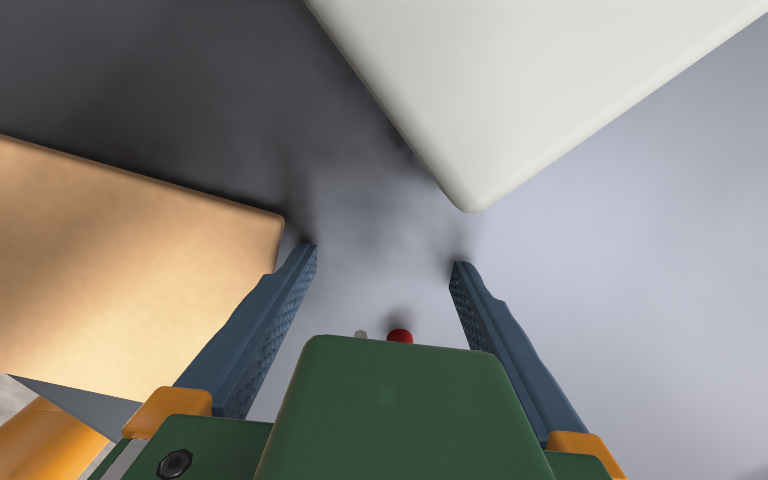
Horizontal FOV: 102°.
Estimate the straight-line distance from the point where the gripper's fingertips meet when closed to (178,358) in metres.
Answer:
0.13

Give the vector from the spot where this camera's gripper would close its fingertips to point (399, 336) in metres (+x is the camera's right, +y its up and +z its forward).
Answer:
(0.009, -0.040, 0.009)

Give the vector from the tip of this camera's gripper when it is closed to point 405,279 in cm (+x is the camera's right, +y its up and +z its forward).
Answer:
(1.2, -0.7, 0.4)

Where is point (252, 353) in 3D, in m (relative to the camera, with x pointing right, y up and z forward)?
(-0.037, -0.032, 0.087)

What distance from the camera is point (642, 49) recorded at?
0.09 m

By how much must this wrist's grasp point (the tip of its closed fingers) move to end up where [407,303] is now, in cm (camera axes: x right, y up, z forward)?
(1.3, -2.2, 0.9)

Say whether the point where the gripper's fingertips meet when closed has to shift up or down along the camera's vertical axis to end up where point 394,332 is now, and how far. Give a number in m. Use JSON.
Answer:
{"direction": "down", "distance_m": 0.039}

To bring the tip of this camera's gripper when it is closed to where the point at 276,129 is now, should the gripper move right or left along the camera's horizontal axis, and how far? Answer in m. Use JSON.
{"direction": "left", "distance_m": 0.050}

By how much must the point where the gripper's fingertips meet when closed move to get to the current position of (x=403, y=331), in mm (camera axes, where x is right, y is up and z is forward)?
(11, -39, 13)

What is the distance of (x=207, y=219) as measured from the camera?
0.15 meters

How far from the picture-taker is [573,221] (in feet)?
0.53

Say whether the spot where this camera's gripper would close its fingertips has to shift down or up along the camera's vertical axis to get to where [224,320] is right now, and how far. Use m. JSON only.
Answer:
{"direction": "down", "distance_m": 0.029}

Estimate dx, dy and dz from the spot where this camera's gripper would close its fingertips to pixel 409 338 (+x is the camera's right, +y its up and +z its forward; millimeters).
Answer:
(14, -42, 10)

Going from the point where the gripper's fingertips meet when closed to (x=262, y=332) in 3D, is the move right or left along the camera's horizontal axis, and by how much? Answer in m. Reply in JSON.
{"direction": "left", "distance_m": 0.037}

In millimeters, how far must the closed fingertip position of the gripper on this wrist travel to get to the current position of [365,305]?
27

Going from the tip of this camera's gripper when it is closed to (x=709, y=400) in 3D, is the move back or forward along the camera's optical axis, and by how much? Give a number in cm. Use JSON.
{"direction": "forward", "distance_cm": 3.7}

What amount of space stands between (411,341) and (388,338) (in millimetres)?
13

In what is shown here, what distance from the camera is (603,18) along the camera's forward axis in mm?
91
